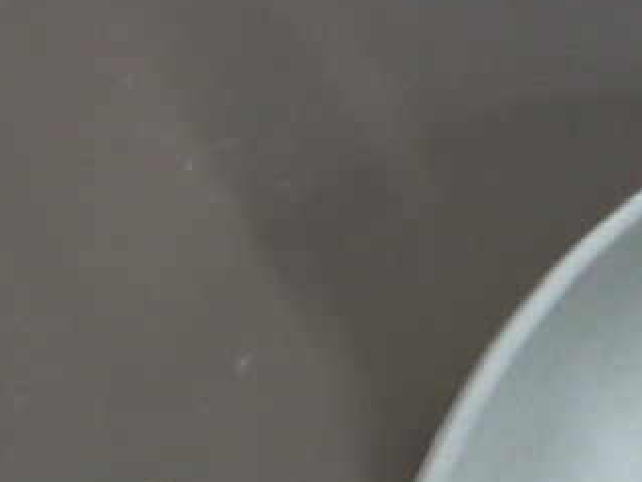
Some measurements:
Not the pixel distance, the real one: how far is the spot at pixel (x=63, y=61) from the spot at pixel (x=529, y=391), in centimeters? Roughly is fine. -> My estimate is 11 centimeters.
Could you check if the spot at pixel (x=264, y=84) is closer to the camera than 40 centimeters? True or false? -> True.
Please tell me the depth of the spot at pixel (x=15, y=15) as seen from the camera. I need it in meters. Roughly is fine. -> About 0.18 meters from the camera.
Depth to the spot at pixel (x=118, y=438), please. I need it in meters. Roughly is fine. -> The camera is 0.18 meters from the spot at pixel (x=118, y=438).
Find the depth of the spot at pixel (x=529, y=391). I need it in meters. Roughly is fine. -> Estimated at 0.17 meters.
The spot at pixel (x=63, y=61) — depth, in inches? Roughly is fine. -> 7 inches or so.
